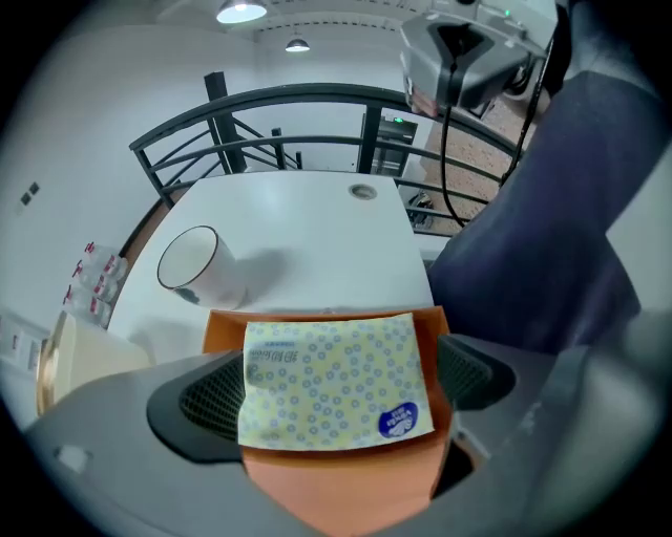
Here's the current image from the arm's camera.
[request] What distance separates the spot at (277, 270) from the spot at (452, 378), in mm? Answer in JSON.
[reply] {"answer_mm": 247}
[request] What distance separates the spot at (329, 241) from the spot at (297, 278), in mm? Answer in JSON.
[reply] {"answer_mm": 85}
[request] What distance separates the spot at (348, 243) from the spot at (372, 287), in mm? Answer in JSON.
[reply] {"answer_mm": 89}
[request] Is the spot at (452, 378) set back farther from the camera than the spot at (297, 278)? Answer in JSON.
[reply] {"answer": false}
